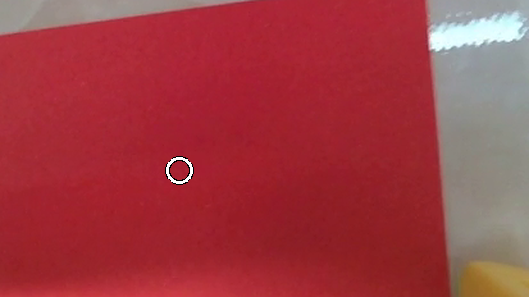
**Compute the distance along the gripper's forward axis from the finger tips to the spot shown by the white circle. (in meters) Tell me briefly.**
About 0.013 meters along the axis.

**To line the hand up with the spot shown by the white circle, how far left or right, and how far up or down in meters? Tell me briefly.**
Roughly 0.005 meters to the left and 0.018 meters up.

